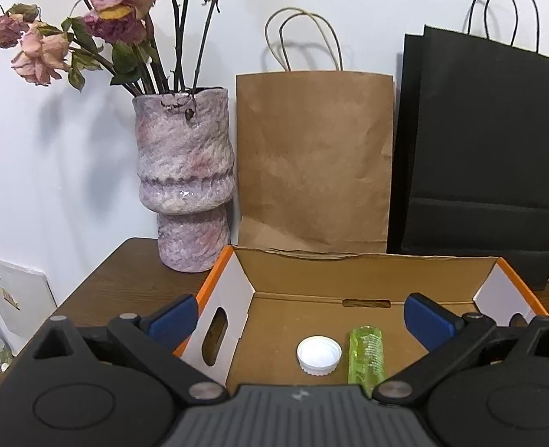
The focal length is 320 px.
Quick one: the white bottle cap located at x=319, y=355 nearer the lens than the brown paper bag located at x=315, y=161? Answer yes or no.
yes
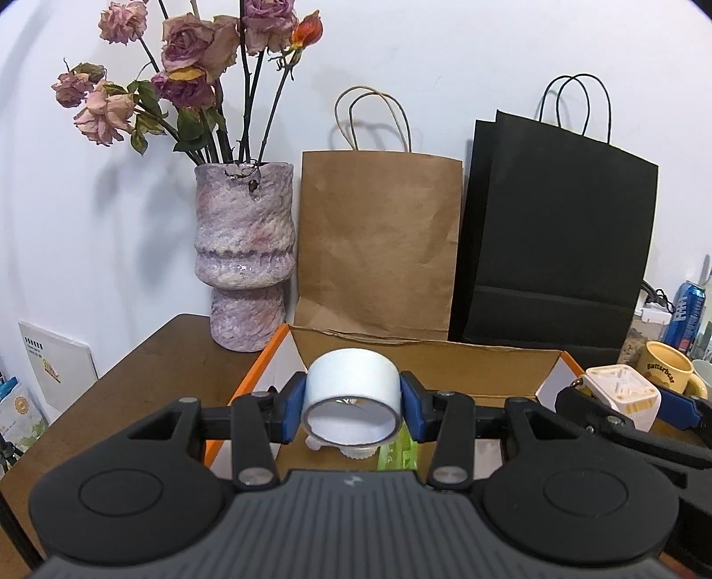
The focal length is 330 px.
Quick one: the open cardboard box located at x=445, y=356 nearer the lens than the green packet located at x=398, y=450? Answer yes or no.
no
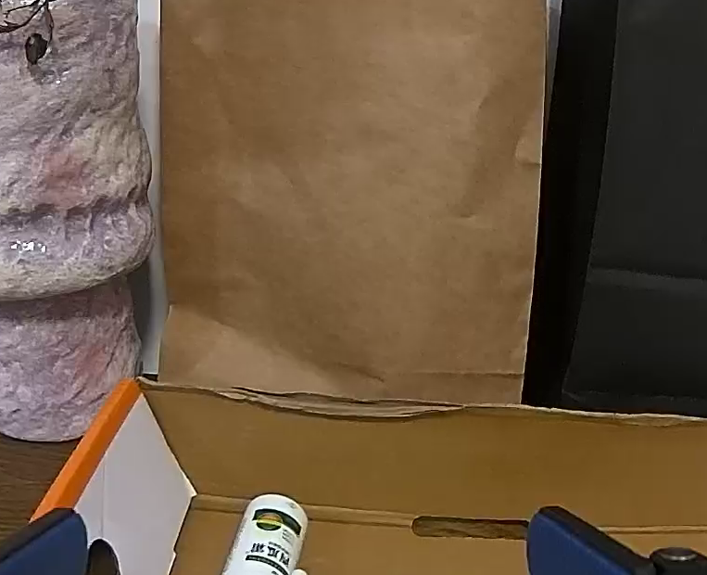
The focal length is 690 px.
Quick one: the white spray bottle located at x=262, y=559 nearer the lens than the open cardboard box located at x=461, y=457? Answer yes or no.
yes
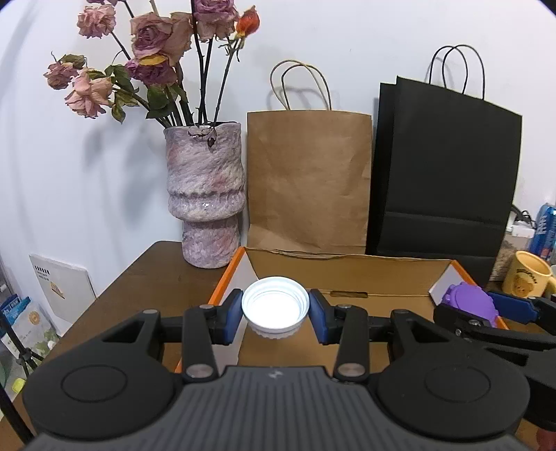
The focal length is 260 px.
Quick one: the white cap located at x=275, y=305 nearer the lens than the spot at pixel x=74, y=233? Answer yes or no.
yes
